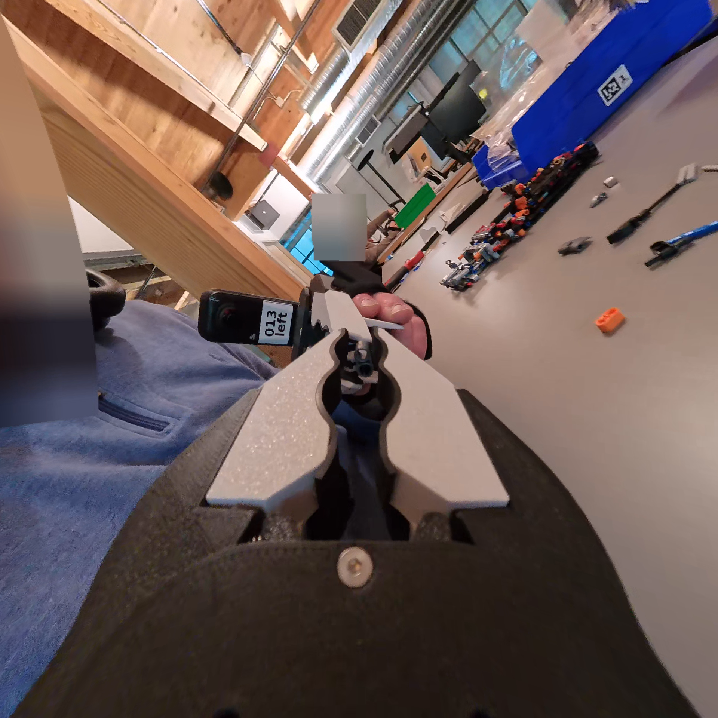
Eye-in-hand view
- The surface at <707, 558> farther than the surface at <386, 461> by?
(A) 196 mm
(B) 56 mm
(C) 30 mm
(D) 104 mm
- C
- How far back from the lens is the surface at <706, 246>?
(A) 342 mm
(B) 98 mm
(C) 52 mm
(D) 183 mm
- D
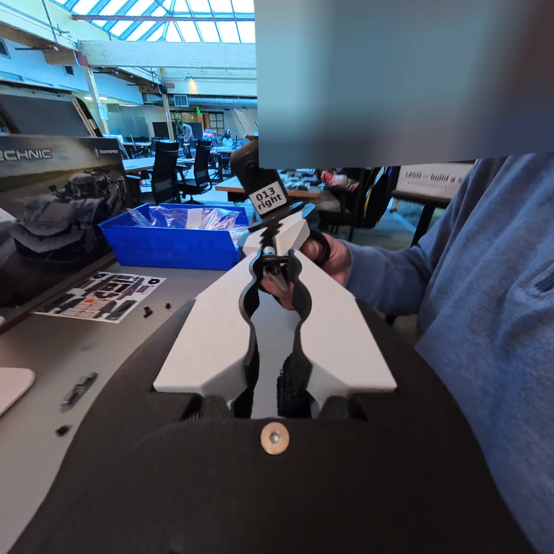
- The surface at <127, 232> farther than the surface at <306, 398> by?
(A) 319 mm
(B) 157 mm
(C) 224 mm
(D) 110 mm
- C
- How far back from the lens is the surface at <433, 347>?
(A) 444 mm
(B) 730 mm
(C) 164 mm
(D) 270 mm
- D
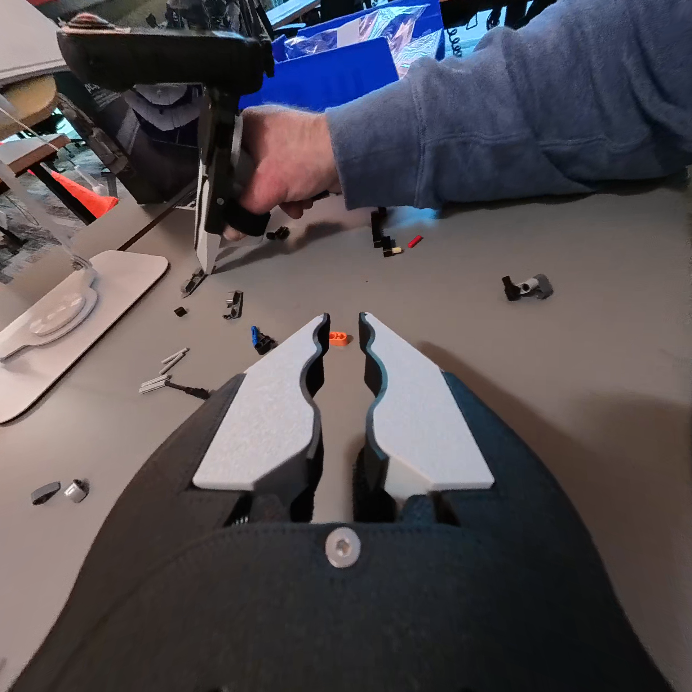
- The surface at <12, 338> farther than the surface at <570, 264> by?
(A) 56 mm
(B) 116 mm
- B
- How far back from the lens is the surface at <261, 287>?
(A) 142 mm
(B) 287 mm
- B
